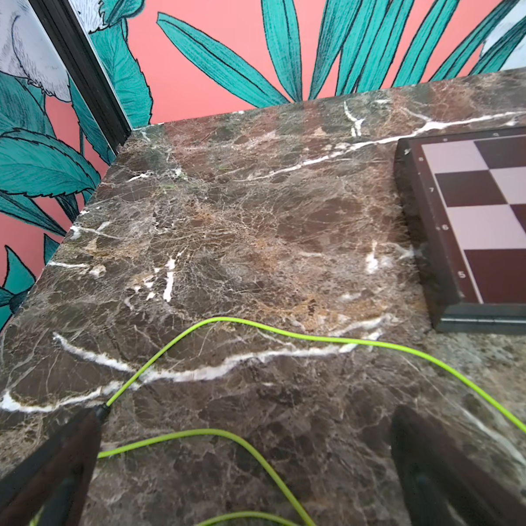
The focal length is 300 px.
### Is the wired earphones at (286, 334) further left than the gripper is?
No.

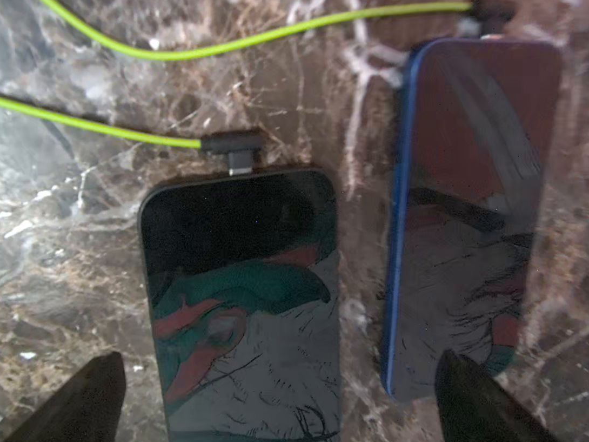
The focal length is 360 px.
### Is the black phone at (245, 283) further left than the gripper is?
Yes.

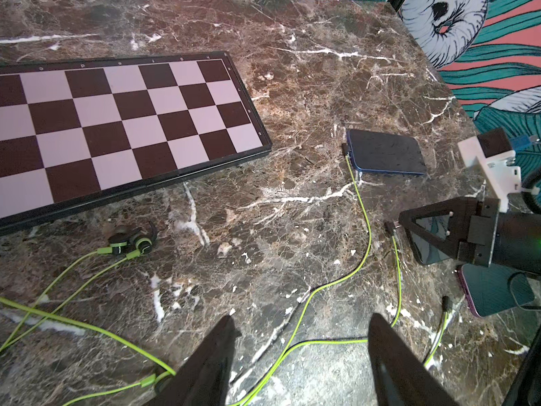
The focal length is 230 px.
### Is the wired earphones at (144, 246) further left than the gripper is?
Yes.

